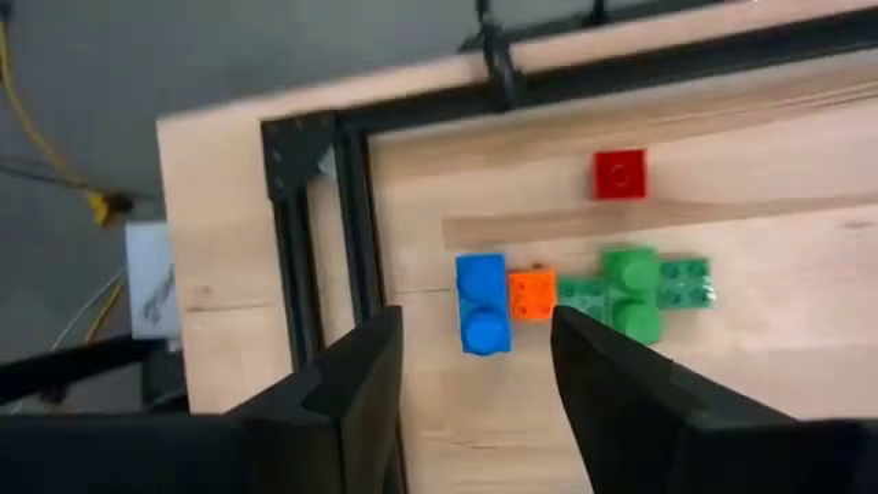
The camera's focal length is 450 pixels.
Setting something down next to the blue brick at <482, 302> but not between the green group and the blue brick at <482, 302>, which side of the blue brick at <482, 302> should it go, left or right?
Answer:
left
If a reach ended at the green group instead of the blue brick at <482, 302>, which way must the arm go to fix it, left or right?
Answer:
left
Is a rightward sweep from the image centre the one that risks meeting the lone red cube at <620, 174>?
Answer:
yes
If the photo were read like a map with north at the top, which of the lone red cube at <620, 174> or the green group would be further south?
Answer:
the green group
Counting pixel columns from the left edge, does the lone red cube at <620, 174> come before the middle column?
Answer:
no
